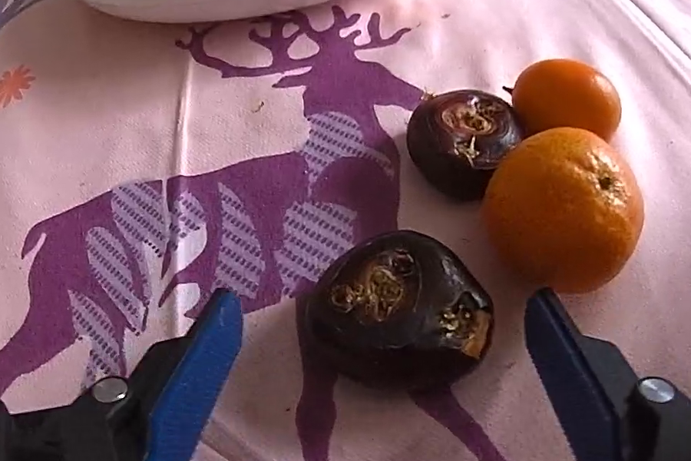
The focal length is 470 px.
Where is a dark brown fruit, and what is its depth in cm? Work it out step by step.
Position in the image: (397, 308)
Edge pixels: (343, 375), (460, 259)
Span in the image = sqrt((460 - 343)**2 + (375 - 259)**2) = 165 px
Actual span ~ 4.1 cm
Depth = focal length * actual span / span in the image = 470 * 4.1 / 165 = 11.7 cm
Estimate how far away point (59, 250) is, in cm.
13.7
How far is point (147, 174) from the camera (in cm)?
15.9
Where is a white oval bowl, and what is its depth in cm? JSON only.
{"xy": [266, 0], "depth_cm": 18.7}
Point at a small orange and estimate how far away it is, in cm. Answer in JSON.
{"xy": [567, 95], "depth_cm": 14.9}
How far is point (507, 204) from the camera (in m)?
0.12
